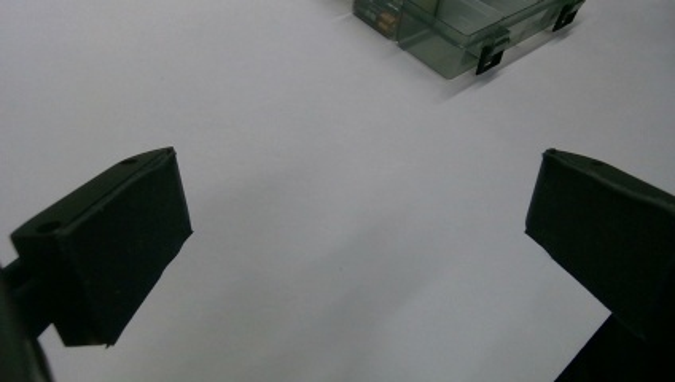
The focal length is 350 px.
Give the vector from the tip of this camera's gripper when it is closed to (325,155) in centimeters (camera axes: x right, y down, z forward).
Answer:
(-1.3, -1.9, 12.0)

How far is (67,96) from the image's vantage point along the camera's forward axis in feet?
0.794

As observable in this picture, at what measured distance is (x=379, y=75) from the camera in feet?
0.919

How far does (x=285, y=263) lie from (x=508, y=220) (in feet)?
0.441

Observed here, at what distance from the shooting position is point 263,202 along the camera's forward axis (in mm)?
203

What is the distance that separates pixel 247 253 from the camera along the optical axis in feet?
0.603

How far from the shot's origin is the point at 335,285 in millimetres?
177

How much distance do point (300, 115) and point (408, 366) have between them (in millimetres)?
172

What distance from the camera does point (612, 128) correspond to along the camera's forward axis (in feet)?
0.859

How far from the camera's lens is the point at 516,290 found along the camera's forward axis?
182 millimetres

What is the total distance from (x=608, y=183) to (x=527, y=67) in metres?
0.278

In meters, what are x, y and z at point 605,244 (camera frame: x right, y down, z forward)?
(0.054, 0.011, 0.069)

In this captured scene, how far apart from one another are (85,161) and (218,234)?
10.2cm

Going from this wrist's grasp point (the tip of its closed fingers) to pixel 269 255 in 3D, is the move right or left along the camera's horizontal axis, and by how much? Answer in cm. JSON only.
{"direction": "left", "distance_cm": 4.1}

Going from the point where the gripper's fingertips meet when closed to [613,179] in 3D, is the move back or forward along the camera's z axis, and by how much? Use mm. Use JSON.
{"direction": "back", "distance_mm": 38}

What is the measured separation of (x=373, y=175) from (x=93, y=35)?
264 mm

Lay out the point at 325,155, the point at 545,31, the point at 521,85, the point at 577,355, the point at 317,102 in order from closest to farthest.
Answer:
the point at 577,355 → the point at 325,155 → the point at 317,102 → the point at 521,85 → the point at 545,31

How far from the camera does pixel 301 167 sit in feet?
0.722

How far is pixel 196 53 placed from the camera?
0.922 ft

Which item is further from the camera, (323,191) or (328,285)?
(323,191)

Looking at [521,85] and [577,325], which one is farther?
[521,85]

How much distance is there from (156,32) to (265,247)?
23.0 centimetres

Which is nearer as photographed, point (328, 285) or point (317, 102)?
point (328, 285)

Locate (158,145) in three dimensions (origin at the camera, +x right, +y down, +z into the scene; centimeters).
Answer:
(-11.6, -2.9, 22.2)

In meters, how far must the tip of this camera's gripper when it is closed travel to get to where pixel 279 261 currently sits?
0.092

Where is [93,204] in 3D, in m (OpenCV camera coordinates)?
(-0.044, 0.002, 0.061)

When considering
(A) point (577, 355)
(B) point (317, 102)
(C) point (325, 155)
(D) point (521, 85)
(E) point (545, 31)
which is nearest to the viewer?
(A) point (577, 355)
